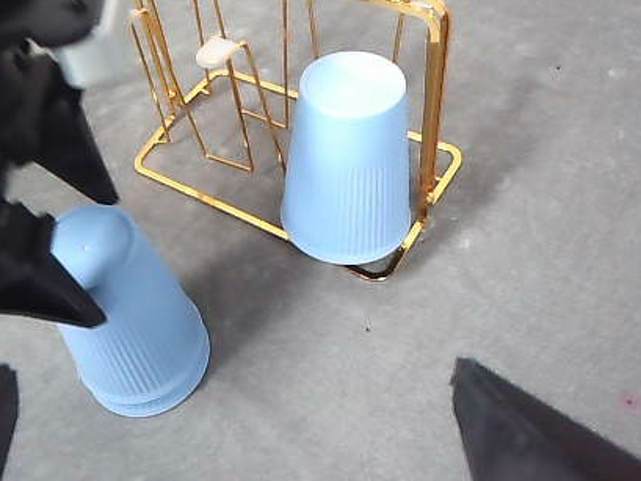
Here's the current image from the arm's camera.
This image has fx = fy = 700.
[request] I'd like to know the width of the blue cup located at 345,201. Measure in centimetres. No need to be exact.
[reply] Something like 7 cm.
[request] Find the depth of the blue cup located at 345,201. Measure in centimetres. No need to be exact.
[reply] Roughly 40 cm from the viewpoint.
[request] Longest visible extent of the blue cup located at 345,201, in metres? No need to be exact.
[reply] 0.13 m end to end.
